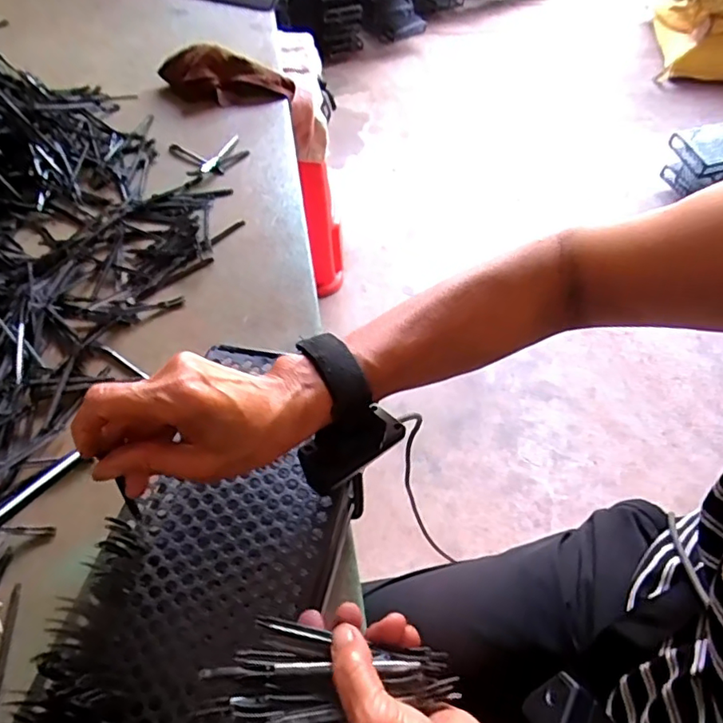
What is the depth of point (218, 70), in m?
0.770
